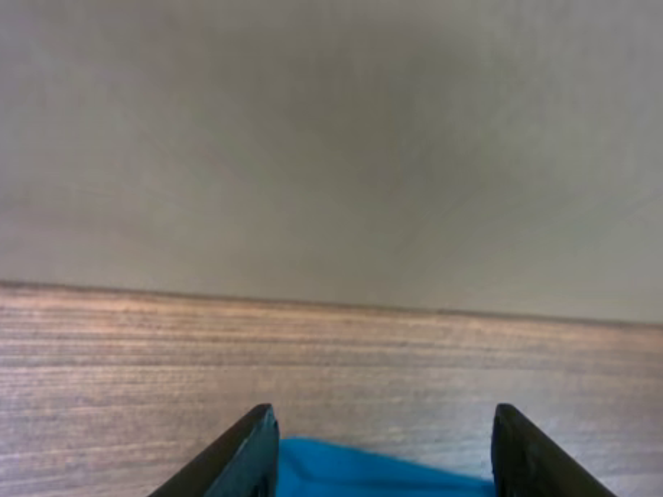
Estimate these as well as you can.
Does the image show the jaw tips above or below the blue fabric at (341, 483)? Above
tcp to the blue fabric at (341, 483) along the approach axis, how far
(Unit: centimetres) 7.1cm
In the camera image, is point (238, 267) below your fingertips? No
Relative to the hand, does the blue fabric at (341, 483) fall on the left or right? Left
